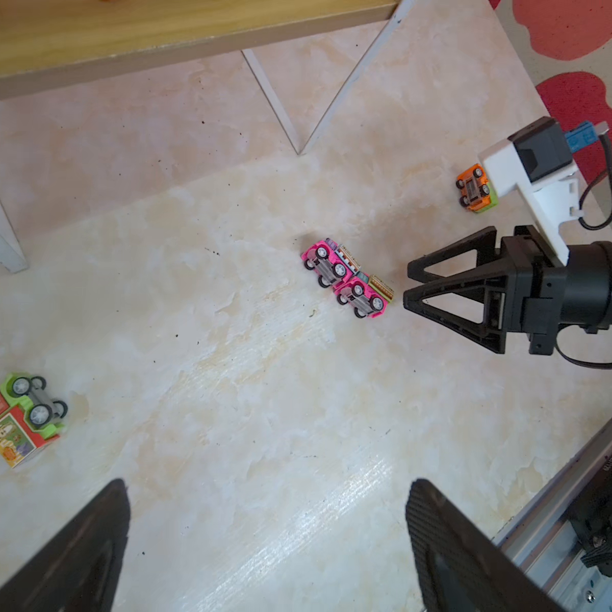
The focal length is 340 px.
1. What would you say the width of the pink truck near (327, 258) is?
3.6 centimetres
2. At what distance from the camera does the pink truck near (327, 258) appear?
32.3 centimetres
